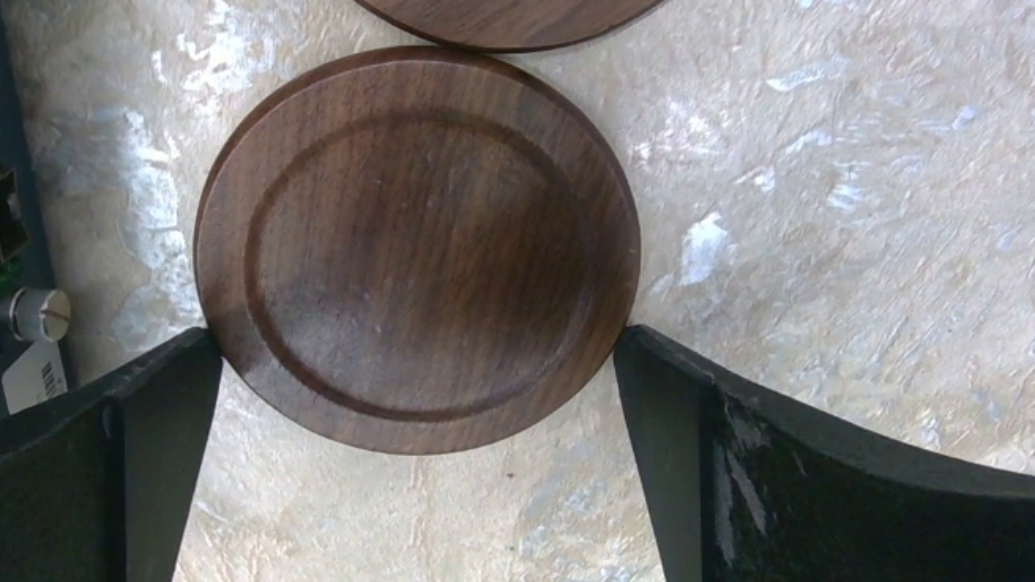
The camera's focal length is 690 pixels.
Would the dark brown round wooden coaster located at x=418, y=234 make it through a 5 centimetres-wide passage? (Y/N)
N.

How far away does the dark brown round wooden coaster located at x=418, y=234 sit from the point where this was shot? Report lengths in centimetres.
About 13.1 centimetres.

